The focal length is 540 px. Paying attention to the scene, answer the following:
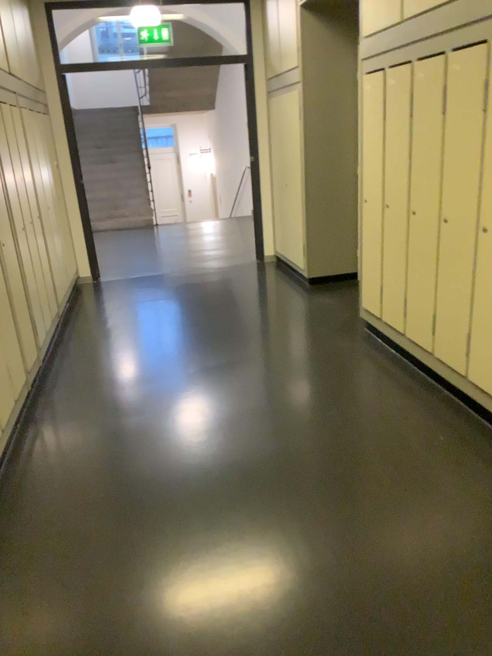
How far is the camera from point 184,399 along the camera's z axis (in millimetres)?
3201

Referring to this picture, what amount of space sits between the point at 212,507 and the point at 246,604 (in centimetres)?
53

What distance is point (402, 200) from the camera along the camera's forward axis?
10.6 ft

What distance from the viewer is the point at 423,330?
126 inches

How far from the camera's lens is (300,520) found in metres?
2.15

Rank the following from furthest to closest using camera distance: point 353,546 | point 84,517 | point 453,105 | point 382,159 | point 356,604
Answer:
1. point 382,159
2. point 453,105
3. point 84,517
4. point 353,546
5. point 356,604

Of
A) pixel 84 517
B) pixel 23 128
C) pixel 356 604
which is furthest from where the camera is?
pixel 23 128

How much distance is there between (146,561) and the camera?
6.54 ft

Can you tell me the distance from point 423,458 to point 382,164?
1895 mm

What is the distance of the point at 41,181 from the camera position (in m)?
4.07

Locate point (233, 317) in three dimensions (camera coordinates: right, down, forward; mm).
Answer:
(-99, -26, 4562)

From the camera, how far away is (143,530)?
2.16 m

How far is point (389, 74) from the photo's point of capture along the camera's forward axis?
10.4 ft

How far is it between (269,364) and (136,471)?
134cm

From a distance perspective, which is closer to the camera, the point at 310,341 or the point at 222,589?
the point at 222,589

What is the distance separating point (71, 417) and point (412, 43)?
2.77 m

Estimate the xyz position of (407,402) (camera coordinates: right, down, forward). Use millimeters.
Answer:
(904, 453, 2986)

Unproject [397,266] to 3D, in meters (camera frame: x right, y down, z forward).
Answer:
(0.97, -0.35, 3.42)

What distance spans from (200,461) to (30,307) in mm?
1589

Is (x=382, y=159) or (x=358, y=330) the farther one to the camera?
(x=358, y=330)

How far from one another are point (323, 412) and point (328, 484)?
64 centimetres

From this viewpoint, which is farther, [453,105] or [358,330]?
[358,330]

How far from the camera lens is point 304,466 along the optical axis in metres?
2.49
